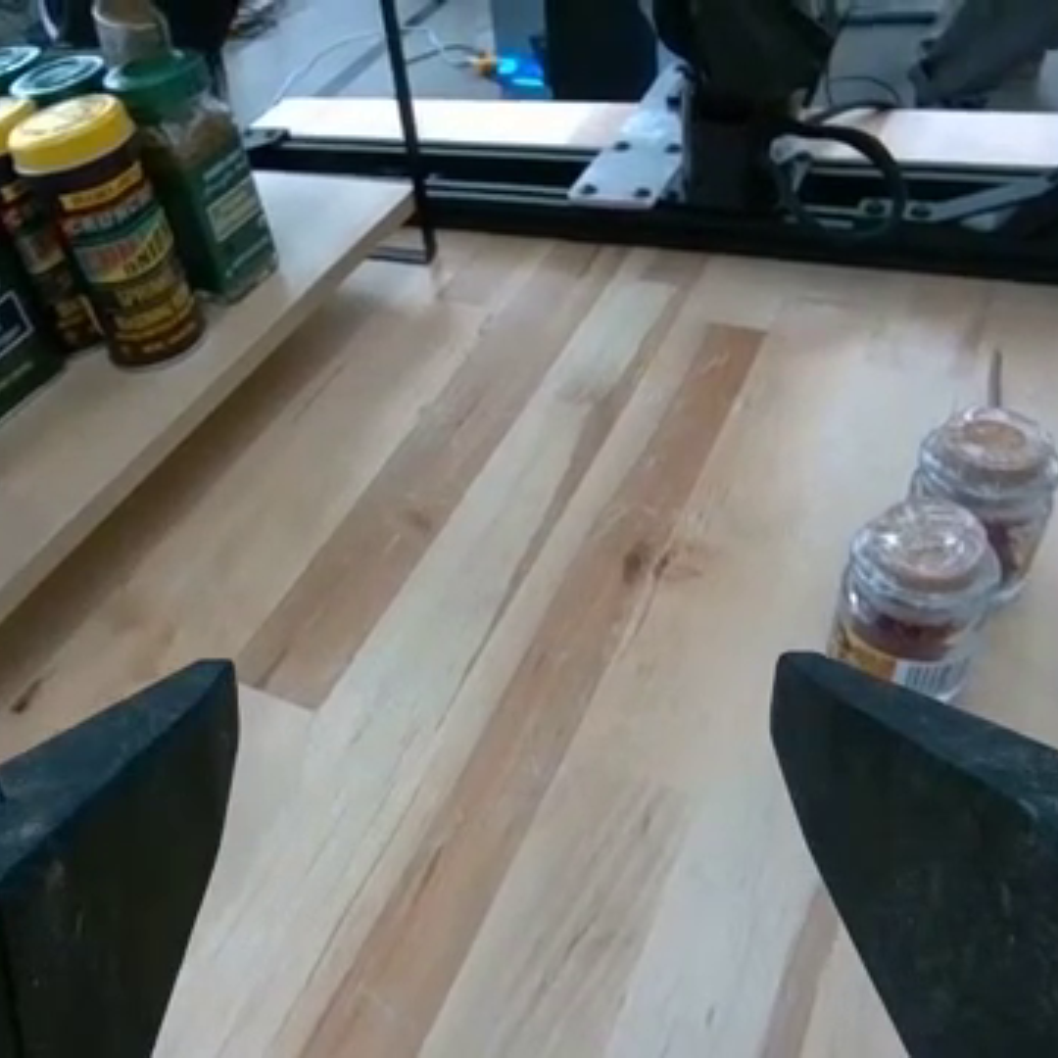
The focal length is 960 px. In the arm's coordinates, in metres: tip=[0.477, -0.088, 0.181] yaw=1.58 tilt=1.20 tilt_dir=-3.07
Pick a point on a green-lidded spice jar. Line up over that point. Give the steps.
Green-lidded spice jar: at (72, 145)
Where the gripper would land: below the image
Error right in the image ≈ -0.148 m
Error up in the image ≈ 0.309 m
Image right, in the arm's axes = (cos(yaw), sin(yaw)) = (cos(1.58), sin(1.58)) = (-0.009, 1.000)
Image up, in the arm's axes = (-sin(yaw), cos(yaw)) = (-1.000, -0.009)
Move = error right * image right + error up * image up = -0.148 * (-0.009, 1.000) + 0.309 * (-1.000, -0.009) = (-0.308, -0.151) m
New position = tip + move = (0.477, -0.088) + (-0.308, -0.151) = (0.169, -0.239) m
Distance to move = sqrt((-0.308)^2 + (-0.151)^2) = 0.343 m
Lined up before moving (within 0.02 m)? 0.343 >= 0.02, so no
